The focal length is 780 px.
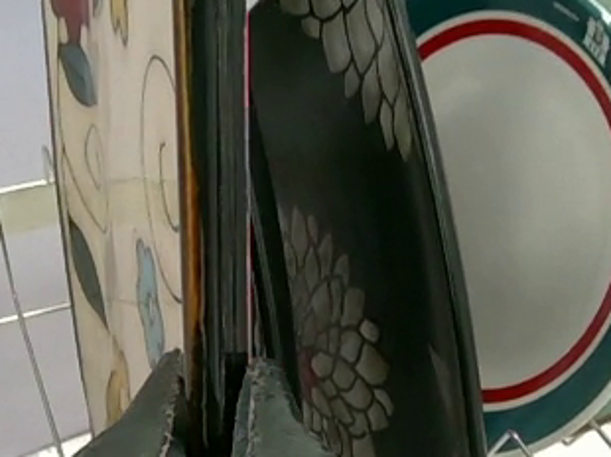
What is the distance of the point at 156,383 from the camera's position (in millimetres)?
122

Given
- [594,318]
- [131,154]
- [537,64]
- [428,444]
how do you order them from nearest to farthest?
1. [131,154]
2. [428,444]
3. [594,318]
4. [537,64]

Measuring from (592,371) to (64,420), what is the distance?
0.482 meters

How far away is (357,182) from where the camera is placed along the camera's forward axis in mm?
273

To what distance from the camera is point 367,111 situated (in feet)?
0.859

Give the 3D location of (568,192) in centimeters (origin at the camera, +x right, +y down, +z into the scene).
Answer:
(9.5, -1.3, 28.8)

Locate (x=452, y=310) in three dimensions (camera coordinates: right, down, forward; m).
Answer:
(0.041, 0.023, 0.222)

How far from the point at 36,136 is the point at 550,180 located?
0.311 m

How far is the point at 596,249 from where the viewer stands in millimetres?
276

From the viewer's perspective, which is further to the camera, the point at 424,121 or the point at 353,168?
the point at 353,168

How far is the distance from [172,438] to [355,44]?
0.189 metres

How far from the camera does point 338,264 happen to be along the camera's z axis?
294mm

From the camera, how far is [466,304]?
0.721 ft

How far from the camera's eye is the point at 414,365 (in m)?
0.249

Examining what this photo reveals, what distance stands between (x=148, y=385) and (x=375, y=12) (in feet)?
0.532

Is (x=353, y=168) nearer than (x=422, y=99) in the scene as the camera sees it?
No

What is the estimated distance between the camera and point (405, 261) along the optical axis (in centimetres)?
24.6

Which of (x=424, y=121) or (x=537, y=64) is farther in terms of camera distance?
(x=537, y=64)

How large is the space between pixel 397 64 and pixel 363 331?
98 mm

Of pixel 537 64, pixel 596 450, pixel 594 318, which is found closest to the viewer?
pixel 594 318

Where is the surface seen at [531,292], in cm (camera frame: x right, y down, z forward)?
(8.5, 2.5, 29.7)

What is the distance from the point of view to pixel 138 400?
0.111m

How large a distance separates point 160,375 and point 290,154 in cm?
19.2
